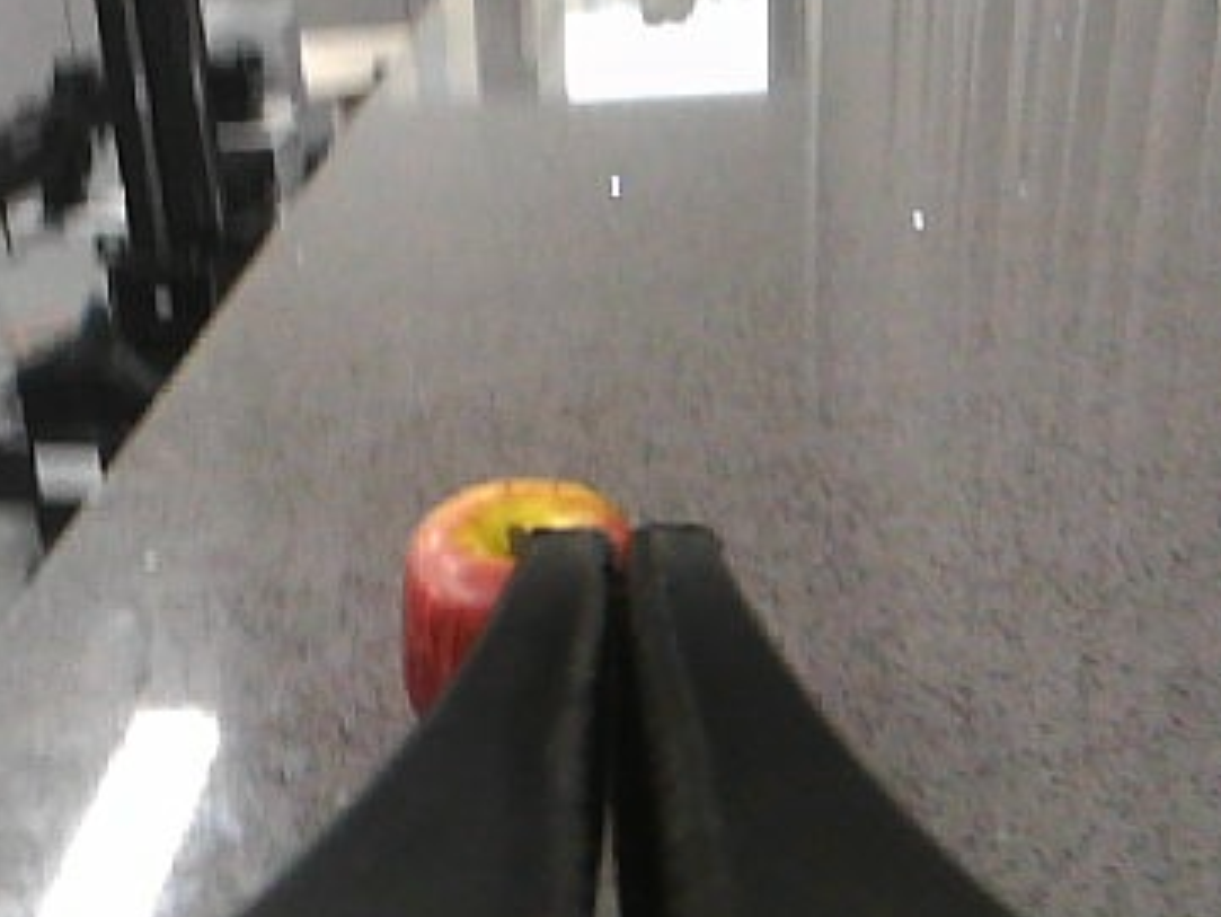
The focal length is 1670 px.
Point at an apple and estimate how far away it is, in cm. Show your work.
Location: (468, 539)
Edge pixels: (403, 631), (580, 485)
Span in pixels = sqrt((580 - 403)^2 + (631 - 485)^2) = 229 px
Actual span: about 6.4 cm
Depth = focal length * actual span / span in pixels = 1670 * 6.4 / 229 = 46.7 cm
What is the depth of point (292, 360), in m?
0.734
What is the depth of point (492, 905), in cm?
7.4
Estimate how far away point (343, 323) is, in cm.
76.9
